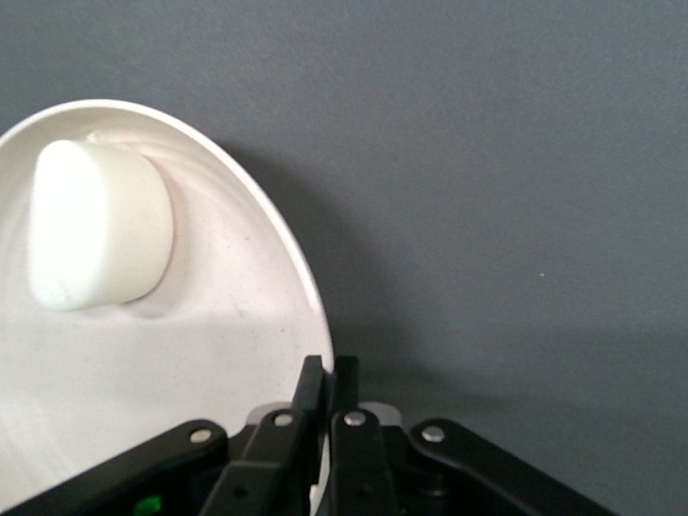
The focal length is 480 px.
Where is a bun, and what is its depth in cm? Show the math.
Position in the image: (98, 226)
Endpoints: (100, 145), (100, 305)
Size in the image = 305 − 145 = 160 px
True size ≈ 5.4 cm
Distance = focal length × true size / size in the image = 480 × 5.4 / 160 = 16.2 cm
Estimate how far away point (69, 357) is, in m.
0.200
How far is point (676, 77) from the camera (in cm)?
16.4
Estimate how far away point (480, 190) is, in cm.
18.0
